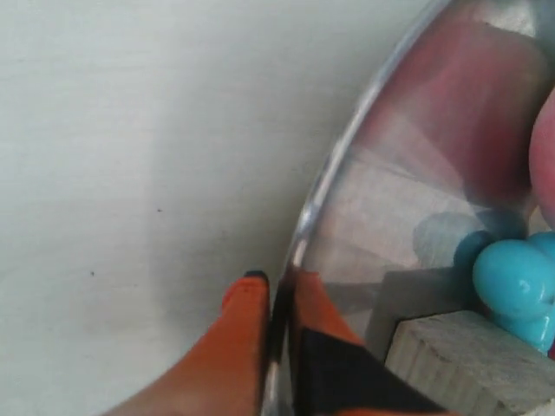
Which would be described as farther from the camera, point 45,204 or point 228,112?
point 228,112

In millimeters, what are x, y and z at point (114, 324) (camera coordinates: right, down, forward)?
(-54, 45, 144)

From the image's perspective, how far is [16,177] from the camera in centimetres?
12.7

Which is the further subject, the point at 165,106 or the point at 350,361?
the point at 165,106

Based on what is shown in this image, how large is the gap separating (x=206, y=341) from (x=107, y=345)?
0.258 feet

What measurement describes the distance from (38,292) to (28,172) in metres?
0.037

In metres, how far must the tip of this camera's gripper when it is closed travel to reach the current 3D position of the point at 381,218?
0.046

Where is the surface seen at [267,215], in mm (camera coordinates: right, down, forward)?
(-3, 10, 162)

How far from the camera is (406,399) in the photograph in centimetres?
6.3

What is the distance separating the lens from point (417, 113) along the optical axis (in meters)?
0.140

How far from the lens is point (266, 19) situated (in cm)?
15.5

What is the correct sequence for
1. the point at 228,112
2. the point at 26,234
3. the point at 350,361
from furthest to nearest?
the point at 228,112, the point at 26,234, the point at 350,361

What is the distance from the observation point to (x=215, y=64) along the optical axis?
14.9 cm

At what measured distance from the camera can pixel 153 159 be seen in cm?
14.3

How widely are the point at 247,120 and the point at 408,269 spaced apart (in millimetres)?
78

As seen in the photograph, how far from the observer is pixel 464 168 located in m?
0.155

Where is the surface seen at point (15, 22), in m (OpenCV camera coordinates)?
(-0.075, -0.048, 0.123)

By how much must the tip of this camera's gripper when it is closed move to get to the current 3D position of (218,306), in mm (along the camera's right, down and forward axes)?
(-23, 12, 39)

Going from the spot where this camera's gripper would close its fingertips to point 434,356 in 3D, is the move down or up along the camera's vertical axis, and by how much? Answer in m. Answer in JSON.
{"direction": "down", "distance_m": 0.021}

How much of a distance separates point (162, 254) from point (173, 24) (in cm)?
7.7

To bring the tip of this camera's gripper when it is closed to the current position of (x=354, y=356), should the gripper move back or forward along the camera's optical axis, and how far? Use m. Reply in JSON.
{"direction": "back", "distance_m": 0.044}

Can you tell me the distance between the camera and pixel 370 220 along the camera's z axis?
0.458ft

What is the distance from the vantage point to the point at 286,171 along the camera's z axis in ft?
0.536

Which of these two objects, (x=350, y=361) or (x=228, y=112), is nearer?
(x=350, y=361)

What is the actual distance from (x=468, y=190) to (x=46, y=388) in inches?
6.22

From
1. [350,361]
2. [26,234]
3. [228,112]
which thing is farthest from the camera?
[228,112]

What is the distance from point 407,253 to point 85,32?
0.126 meters
